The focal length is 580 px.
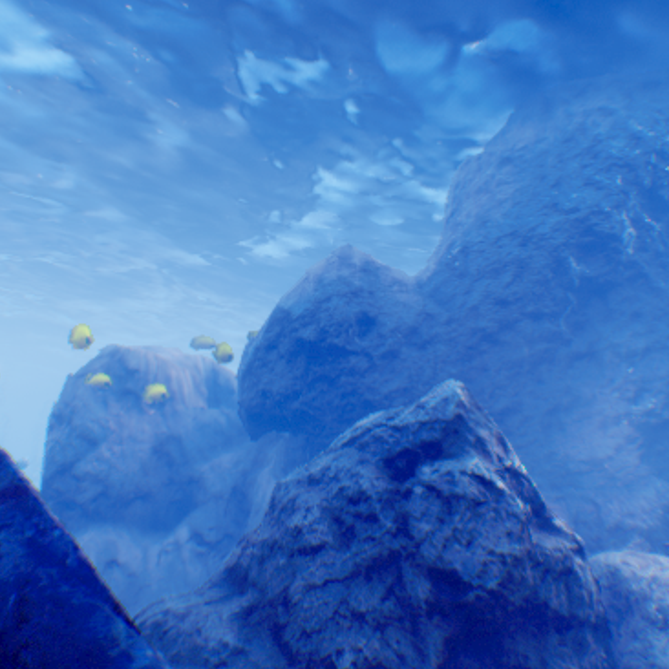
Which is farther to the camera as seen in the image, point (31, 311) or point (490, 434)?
point (31, 311)

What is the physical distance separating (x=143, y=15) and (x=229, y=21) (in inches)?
71.2

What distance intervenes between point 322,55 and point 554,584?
1084 centimetres

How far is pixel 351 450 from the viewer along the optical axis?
22.5 ft

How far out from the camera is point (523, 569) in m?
5.78

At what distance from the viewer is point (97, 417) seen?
12.1 metres

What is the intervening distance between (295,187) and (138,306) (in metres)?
21.8

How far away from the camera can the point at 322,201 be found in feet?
66.4

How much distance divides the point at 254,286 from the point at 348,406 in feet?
68.3

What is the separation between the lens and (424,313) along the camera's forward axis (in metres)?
11.7

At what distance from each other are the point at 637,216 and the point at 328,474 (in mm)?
8962

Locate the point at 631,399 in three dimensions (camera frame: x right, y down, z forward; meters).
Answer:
(5.41, 1.09, 11.30)

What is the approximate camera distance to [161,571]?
1148cm

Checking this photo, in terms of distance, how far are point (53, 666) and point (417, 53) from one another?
12.4m

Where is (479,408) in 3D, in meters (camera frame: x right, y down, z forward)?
(1.67, 0.80, 7.08)

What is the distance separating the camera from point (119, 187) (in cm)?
1963

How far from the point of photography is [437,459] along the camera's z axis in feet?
20.4

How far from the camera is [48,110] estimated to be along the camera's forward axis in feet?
48.9

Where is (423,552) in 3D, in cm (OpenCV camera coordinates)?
(76, 187, 557)

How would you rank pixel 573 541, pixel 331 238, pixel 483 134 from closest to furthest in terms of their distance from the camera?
pixel 573 541
pixel 483 134
pixel 331 238

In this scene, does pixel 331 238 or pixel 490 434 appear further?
pixel 331 238

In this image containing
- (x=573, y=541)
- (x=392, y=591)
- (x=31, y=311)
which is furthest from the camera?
(x=31, y=311)

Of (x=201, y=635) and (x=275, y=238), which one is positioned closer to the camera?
(x=201, y=635)
